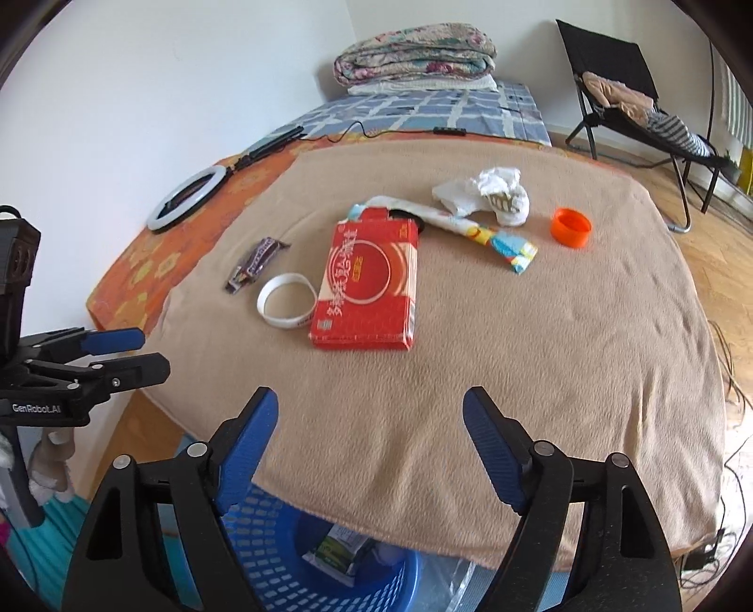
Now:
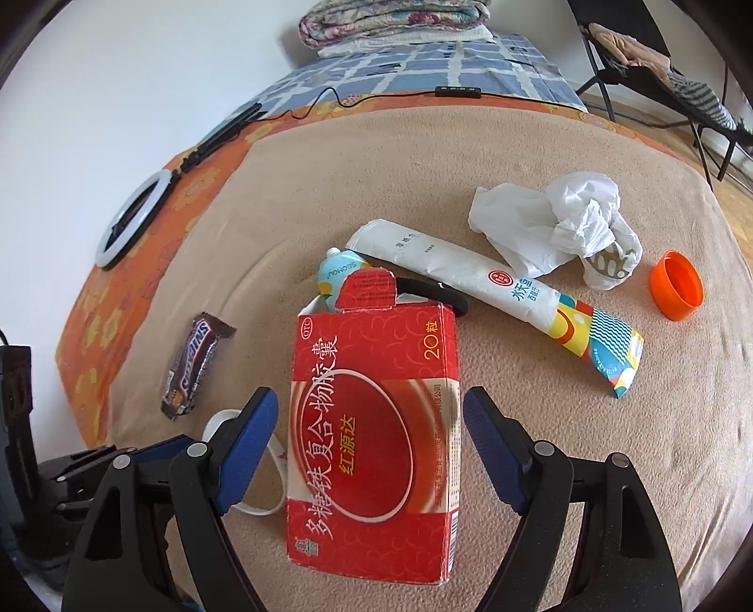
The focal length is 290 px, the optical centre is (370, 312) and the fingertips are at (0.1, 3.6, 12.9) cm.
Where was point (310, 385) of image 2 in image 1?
[340, 247]
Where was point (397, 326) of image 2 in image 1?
[388, 226]
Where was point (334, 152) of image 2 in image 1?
[359, 163]
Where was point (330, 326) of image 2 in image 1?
[354, 226]
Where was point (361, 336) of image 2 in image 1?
[369, 229]
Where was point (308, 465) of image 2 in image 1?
[334, 280]
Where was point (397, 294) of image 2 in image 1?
[388, 215]
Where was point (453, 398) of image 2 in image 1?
[412, 253]
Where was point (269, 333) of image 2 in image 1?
[313, 244]
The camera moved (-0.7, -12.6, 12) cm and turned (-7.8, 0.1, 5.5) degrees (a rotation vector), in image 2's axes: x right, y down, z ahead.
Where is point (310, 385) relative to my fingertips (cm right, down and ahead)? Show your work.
Match in image 1: (340, 247)
Lens distortion: small
With the camera's turn undone = (340, 247) rotated by (7.8, -0.1, -5.5) degrees = (330, 207)
Disparity in y = 207 - 385 = -178 px
Pixels from centre = 207 - 312 = -105 px
Depth = (focal length * move down - pixels from centre * move ahead) / disparity = (290 * (-12.6) - (-105) * 12) / (-178) = (-3654 - (-1260)) / (-178) = -2394 / (-178) = 13.4 cm
Right of the camera ≈ -2.9 cm
Down from the camera ≈ 3.5 cm
Offset = (right, down, depth) - fingertips = (-2.9, 3.5, 13.4) - (0.1, 3.6, 12.9) = (-3.0, -0.1, 0.5) cm
Between the fingers? maybe
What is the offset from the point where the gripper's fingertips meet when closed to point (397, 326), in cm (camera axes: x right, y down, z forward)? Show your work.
Match in image 1: (388, 226)
Lens distortion: small
With the camera's turn undone = (388, 226) rotated by (7.8, -0.1, -5.5) degrees = (378, 180)
Disparity in y = 180 - 326 = -146 px
Pixels from centre = 180 - 312 = -132 px
Depth = (focal length * move down - pixels from centre * move ahead) / disparity = (290 * (-12.6) - (-132) * 12) / (-146) = (-3654 - (-1584)) / (-146) = -2070 / (-146) = 14.2 cm
Right of the camera = (x - centre x) * depth / focal length = (397 - 370) * 14.2 / 290 = 1.3 cm
Down from the camera = (y - centre y) * depth / focal length = (326 - 312) * 14.2 / 290 = 0.7 cm
Offset = (right, down, depth) - fingertips = (1.3, 0.7, 14.2) - (0.1, 3.6, 12.9) = (1.2, -2.9, 1.3) cm
Between the fingers? no
